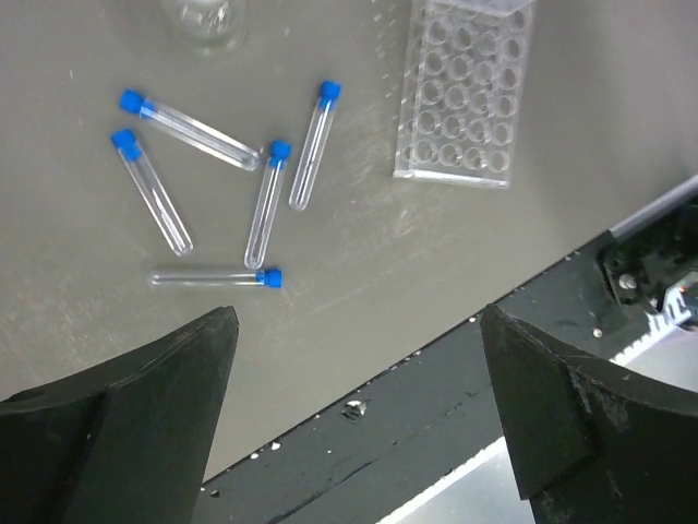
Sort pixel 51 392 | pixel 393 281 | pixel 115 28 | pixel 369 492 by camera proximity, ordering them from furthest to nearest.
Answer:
pixel 369 492, pixel 393 281, pixel 115 28, pixel 51 392

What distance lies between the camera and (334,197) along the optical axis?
0.306 m

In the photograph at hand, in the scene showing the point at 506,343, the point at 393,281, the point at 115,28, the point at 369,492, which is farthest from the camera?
the point at 369,492

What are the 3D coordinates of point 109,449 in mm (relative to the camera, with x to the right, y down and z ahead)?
(-44, 34, 76)

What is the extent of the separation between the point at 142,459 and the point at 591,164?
1.263 ft

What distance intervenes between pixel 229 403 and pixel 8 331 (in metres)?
0.148

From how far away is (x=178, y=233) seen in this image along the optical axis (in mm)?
283

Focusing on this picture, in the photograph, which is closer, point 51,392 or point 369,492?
point 51,392

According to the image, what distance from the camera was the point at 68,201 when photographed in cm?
26.3

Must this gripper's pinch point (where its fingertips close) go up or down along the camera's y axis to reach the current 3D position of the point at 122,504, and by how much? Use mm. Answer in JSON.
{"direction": "down", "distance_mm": 28}

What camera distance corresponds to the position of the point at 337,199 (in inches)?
12.07

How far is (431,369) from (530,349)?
25.4 cm

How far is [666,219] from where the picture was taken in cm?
37.4

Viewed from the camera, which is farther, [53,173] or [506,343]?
[53,173]

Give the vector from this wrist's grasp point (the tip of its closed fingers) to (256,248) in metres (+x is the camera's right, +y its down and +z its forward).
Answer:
(-0.069, -0.029, 0.148)

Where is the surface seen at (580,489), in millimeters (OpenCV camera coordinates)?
(44, 44, 82)

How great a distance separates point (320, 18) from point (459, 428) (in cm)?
33.7

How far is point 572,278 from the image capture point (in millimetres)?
370

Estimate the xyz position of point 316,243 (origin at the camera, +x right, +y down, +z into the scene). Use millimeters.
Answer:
(-27, -14, 309)

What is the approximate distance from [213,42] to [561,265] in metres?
0.319

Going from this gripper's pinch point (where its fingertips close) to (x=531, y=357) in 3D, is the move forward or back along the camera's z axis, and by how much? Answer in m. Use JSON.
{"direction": "back", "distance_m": 0.045}

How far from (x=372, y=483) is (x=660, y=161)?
1.237 feet

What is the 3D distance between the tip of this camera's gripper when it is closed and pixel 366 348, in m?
0.191

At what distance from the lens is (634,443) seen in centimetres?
6.6

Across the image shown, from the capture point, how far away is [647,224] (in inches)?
14.71

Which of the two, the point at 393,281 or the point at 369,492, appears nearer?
the point at 393,281

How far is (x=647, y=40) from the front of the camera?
0.350 metres
